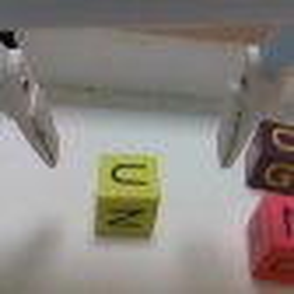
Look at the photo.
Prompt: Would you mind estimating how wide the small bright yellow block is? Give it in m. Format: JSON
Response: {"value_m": 0.032}

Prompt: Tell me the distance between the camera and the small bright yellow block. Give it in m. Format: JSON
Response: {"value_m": 0.200}

